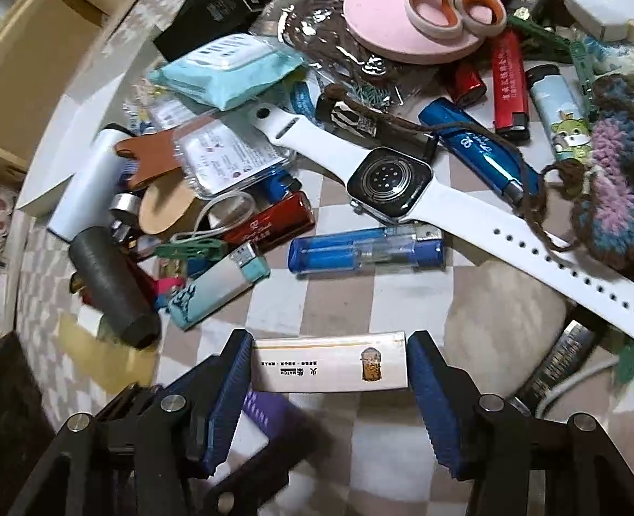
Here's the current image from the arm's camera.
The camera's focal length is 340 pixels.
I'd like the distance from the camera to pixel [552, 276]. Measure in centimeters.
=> about 10.6 cm
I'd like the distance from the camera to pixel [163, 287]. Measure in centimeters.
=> about 22.9 cm
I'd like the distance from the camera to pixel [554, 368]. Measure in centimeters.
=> about 10.4 cm
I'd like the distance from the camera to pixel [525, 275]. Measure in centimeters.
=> about 11.2 cm
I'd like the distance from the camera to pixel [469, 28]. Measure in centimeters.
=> about 14.3 cm
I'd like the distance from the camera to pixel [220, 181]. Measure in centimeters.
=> about 20.1 cm
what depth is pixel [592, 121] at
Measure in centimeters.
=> about 11.2 cm
